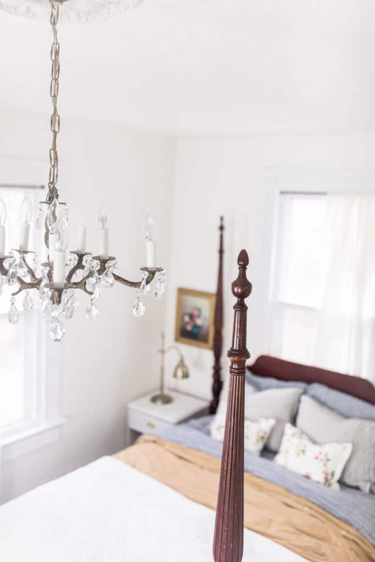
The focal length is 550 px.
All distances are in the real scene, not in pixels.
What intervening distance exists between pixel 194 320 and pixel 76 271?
106 inches

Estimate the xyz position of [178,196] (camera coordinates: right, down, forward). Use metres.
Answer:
(-0.07, -0.66, 4.32)

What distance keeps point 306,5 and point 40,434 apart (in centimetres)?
290

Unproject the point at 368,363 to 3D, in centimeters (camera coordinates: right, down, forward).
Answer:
(114, 52, 349)

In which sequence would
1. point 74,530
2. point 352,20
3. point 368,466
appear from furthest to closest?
point 368,466 > point 74,530 > point 352,20

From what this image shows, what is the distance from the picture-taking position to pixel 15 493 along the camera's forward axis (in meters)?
3.40

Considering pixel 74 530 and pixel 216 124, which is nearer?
pixel 74 530

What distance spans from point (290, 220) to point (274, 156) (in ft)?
1.51

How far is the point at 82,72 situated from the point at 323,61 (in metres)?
1.03

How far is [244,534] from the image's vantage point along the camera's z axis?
2.58 m

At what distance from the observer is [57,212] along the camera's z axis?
1.56 metres

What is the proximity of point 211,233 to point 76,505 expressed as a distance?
217 cm

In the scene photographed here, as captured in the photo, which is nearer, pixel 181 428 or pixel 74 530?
pixel 74 530

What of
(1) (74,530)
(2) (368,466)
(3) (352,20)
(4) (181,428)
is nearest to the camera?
(3) (352,20)

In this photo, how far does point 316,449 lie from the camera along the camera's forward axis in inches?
124

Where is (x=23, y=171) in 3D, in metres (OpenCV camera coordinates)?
(-0.94, -0.63, 3.19)

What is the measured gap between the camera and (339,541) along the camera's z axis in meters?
2.56

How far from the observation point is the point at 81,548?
241 cm

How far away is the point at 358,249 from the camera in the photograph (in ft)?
11.3

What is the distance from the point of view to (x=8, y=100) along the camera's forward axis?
9.52 feet

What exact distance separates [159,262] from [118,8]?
9.20ft

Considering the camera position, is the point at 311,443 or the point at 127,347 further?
the point at 127,347

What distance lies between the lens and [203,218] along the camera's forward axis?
419cm
